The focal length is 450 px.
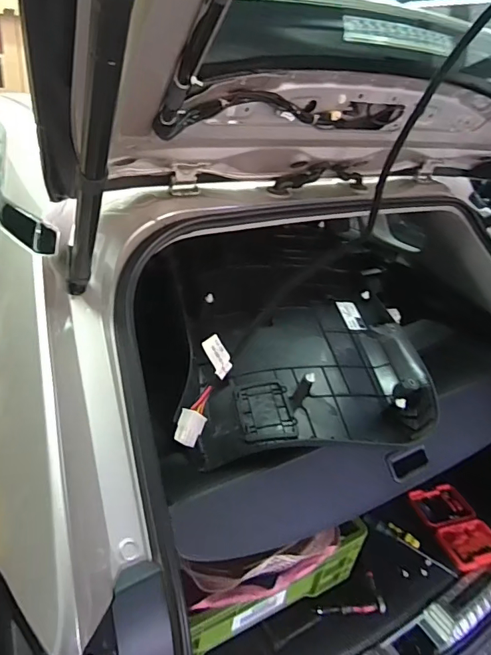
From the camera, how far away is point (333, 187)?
1055 mm

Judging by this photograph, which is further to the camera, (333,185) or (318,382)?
(333,185)

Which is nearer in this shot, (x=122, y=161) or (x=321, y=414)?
(x=122, y=161)

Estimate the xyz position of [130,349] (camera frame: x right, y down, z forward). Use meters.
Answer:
(-0.185, 0.035, 0.717)

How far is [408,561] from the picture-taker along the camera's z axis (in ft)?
4.108

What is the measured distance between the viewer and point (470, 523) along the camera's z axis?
1385 millimetres

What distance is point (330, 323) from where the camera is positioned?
1.098m

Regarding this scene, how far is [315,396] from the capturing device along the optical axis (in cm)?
92.9

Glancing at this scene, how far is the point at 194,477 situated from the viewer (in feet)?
2.763

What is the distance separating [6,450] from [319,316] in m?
0.722

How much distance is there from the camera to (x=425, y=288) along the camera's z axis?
5.151ft

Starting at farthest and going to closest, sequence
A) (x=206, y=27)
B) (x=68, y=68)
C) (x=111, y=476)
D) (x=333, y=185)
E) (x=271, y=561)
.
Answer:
(x=333, y=185) > (x=271, y=561) > (x=111, y=476) > (x=68, y=68) > (x=206, y=27)

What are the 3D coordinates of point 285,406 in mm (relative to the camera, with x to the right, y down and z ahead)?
(77, 154, 902)

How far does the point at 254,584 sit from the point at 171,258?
719 mm

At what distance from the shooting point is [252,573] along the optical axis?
0.876 metres

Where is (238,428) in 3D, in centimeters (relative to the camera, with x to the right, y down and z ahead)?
(-1.4, 19.0, 87.1)

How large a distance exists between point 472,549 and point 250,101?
128.9 centimetres

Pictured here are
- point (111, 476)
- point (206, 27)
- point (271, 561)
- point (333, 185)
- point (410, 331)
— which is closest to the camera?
point (206, 27)

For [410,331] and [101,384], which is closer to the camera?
[101,384]

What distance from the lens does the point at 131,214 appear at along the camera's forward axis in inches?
31.89

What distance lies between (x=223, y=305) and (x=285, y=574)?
563mm

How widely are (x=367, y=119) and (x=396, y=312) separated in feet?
2.130

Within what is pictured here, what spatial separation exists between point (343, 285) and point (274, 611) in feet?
2.605
